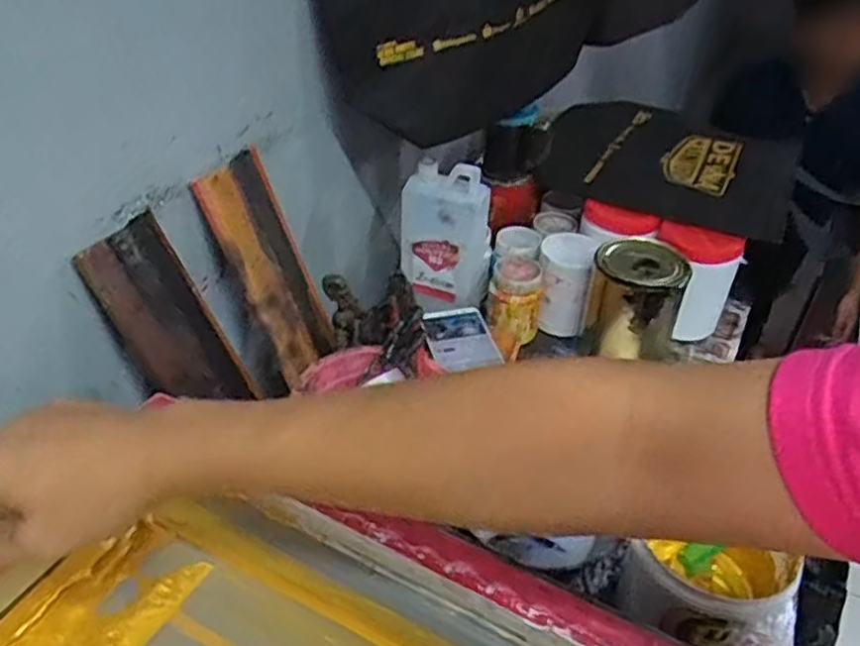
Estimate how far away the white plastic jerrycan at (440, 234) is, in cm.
89.6
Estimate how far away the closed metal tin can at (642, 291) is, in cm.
86.5
